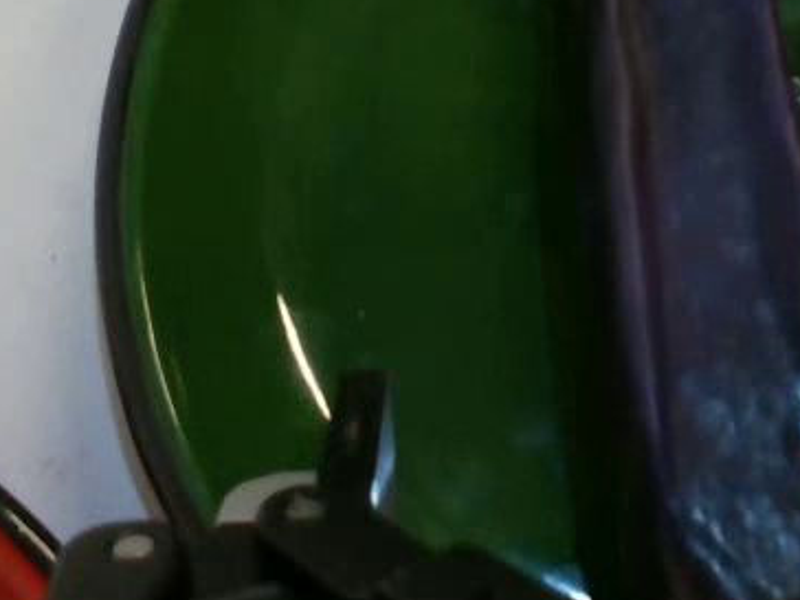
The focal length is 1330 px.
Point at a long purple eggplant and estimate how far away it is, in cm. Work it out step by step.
Position in the image: (750, 416)
Edge pixels: (601, 153), (795, 118)
Apparent size = √((795 − 601)² + (153 − 118)²) = 197 px
Real size ≈ 3.0 cm
Distance from the camera = focal length × real size ÷ apparent size = 1330 × 3.0 ÷ 197 = 20.3 cm
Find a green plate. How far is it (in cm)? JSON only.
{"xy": [343, 130], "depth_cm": 24.7}
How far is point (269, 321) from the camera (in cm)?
22.8
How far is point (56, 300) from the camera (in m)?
0.239
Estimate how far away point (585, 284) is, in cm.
23.9
